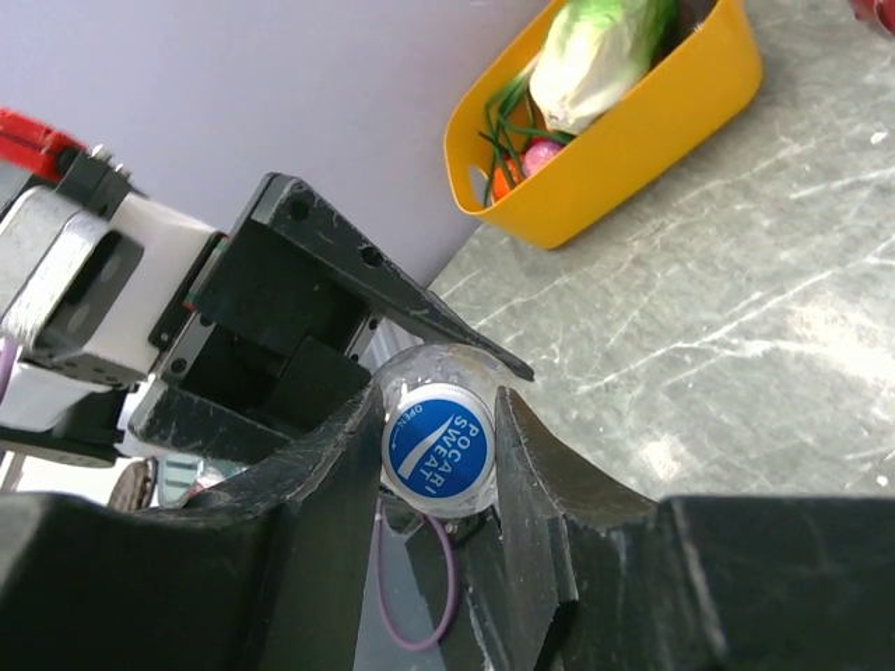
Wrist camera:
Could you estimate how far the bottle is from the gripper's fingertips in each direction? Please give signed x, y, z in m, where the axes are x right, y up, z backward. [0.001, 0.004, 0.011]
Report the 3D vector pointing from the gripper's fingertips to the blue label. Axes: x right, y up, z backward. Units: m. [0.000, -0.009, 0.011]
